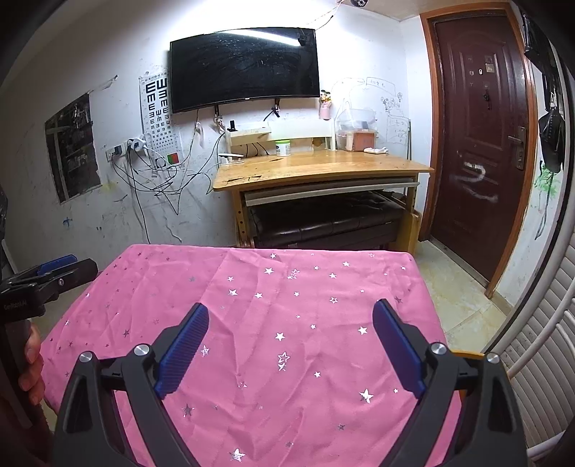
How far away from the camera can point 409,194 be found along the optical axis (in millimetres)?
1131

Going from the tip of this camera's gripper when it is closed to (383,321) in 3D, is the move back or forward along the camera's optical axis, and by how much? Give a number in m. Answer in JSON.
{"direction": "back", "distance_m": 0.032}

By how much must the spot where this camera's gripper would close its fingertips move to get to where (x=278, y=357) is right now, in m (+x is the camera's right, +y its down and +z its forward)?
(-0.011, 0.076, 0.071)

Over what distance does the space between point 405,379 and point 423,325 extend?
18.7 cm

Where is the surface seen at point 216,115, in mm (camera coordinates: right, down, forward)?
(-470, -837, 1194)

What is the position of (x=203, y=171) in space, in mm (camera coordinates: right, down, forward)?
(-576, -502, 1359)

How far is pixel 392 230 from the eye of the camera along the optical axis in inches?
48.07

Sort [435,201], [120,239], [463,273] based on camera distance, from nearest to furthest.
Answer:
1. [463,273]
2. [120,239]
3. [435,201]

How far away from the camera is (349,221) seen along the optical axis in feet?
3.56

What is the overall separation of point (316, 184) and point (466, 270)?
54.97 inches

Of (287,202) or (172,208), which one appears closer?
(287,202)

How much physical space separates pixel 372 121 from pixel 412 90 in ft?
1.89

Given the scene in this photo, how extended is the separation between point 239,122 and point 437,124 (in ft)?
4.84

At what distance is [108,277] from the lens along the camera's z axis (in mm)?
321

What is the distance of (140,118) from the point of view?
1047 mm

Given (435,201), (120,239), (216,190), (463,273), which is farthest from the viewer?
(435,201)

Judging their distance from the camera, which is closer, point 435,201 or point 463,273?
point 463,273

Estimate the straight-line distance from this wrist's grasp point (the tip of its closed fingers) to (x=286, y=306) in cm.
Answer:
13.9

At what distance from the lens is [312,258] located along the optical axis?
1.116ft

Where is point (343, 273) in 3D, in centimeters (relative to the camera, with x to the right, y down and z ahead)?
(7.7, 4.1, 30.4)

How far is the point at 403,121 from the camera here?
4.918 ft

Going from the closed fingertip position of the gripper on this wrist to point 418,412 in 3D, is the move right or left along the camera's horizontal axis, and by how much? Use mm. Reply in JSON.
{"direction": "right", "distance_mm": 34}

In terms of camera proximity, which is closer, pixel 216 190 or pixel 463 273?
pixel 216 190

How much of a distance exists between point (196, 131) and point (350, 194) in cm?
109.3

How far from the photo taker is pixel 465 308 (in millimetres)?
1027

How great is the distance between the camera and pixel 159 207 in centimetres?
139.5

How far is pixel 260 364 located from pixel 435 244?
1.97m
